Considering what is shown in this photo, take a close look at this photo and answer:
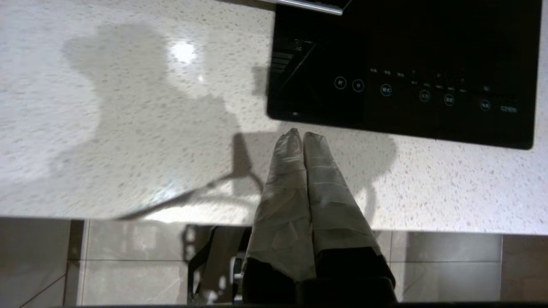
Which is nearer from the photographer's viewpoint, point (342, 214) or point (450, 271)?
point (342, 214)

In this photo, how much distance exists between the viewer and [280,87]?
0.28m

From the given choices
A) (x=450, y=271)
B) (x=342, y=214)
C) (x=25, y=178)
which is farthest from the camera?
(x=450, y=271)

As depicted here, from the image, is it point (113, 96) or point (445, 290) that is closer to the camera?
point (113, 96)

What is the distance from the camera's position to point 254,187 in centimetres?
27.4

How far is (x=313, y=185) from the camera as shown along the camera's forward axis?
104mm

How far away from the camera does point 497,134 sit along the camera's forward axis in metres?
0.33

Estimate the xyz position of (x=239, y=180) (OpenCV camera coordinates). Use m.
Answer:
(-0.034, 0.022, 0.272)

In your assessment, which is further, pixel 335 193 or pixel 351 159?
pixel 351 159

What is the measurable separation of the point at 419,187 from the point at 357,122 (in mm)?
102

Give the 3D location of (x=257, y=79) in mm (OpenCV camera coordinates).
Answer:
(-16, -78, 278)

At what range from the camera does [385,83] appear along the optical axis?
0.30 metres

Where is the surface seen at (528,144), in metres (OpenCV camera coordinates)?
(0.309, -0.015, 0.337)

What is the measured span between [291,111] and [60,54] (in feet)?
0.70

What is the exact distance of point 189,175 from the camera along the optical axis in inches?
10.36

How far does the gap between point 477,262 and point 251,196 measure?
52.71 inches

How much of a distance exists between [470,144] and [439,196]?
0.07 m

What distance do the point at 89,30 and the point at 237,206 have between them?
20.9 centimetres

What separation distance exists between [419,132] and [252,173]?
0.19 metres

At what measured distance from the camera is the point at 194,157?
26.5 centimetres

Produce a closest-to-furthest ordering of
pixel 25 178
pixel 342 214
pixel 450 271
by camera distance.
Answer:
pixel 342 214
pixel 25 178
pixel 450 271

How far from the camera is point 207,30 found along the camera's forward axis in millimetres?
270

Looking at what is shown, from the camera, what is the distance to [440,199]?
12.27 inches
